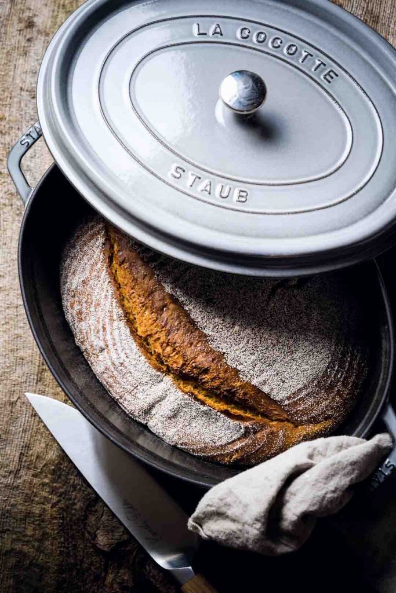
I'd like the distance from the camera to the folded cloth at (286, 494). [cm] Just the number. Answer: 71.6
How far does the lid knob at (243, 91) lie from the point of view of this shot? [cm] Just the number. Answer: 64.9
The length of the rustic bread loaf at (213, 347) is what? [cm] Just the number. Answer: 27.4
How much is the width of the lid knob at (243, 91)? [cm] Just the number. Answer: 3.4
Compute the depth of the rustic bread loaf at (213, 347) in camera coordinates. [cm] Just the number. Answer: 74.8
